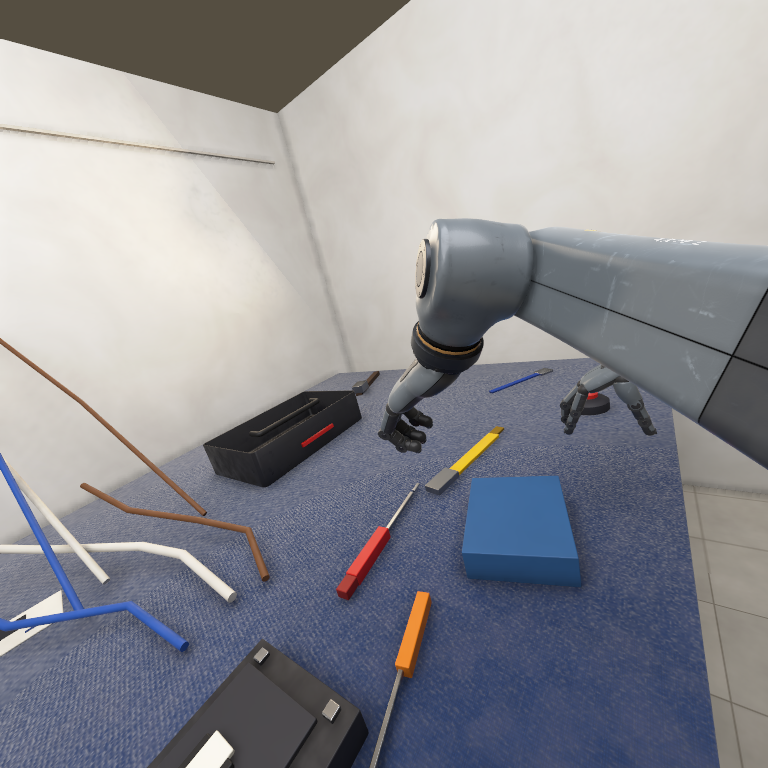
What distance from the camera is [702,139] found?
118.8 centimetres

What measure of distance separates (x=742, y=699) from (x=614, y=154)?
1.76 metres

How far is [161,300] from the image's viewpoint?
62.52 inches

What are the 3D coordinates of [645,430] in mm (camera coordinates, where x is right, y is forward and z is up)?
(433, 569, -77)

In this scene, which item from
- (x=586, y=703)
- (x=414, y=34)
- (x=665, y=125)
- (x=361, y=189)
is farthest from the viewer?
(x=361, y=189)

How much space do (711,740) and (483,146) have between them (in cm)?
189.0

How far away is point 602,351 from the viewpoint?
173 millimetres

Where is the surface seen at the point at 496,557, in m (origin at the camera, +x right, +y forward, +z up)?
(0.188, 0.576, -0.290)

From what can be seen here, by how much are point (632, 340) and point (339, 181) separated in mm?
2264

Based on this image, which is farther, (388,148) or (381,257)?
(381,257)

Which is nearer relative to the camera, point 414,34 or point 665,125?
point 665,125

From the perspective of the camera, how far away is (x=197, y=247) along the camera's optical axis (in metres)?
1.72

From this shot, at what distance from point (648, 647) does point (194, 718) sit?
60.9 cm

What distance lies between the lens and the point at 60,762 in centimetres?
49.4

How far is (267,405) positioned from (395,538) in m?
1.46

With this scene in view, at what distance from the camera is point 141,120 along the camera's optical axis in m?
1.54

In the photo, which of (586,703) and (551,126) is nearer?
(586,703)

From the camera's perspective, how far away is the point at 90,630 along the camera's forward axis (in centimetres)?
71.9

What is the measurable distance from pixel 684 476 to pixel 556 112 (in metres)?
1.69

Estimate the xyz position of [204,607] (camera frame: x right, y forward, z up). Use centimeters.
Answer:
(-36.6, 70.1, -45.5)

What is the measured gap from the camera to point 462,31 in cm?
145.2

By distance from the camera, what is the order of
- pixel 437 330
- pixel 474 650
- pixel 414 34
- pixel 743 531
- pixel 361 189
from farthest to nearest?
1. pixel 361 189
2. pixel 414 34
3. pixel 743 531
4. pixel 474 650
5. pixel 437 330

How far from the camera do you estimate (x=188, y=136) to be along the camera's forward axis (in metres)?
1.70
